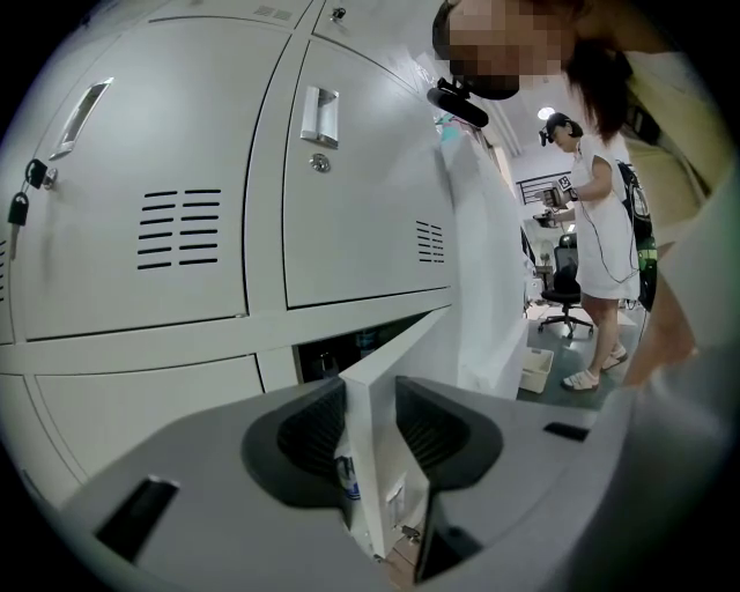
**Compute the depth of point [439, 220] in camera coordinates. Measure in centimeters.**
roughly 26.9 cm

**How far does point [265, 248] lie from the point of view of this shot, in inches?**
roughly 4.9 in

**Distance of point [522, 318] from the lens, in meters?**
roughly 0.601 m

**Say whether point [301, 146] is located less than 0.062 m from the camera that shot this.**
no

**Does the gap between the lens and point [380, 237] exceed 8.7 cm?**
yes

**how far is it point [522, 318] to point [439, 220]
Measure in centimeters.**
roughly 65.6 cm

